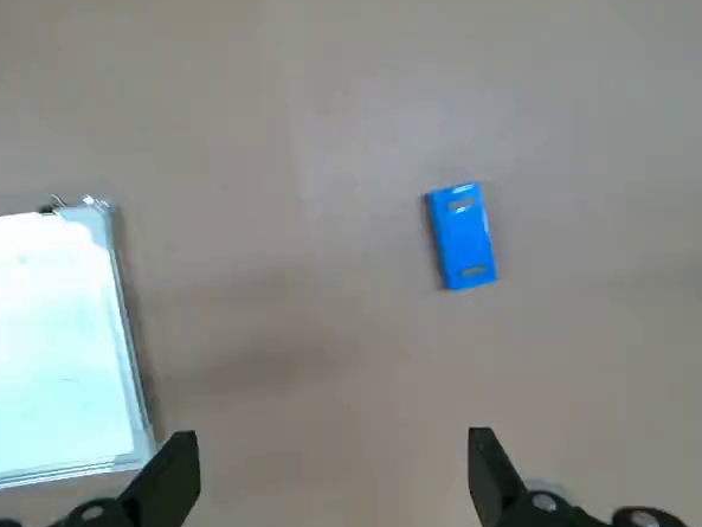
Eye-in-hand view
Distance between the surface at (91, 230) and the eraser at (461, 236) please
38.7 cm

Distance between the surface at (275, 72) and the surface at (571, 466) please
57.1 cm

Distance between the surface at (382, 410) and the surface at (455, 501) please
14.9 cm

Distance between the surface at (266, 51) and the surface at (546, 390) please
49.3 cm

What is the depth value of the eraser at (461, 236)?
47.9 cm

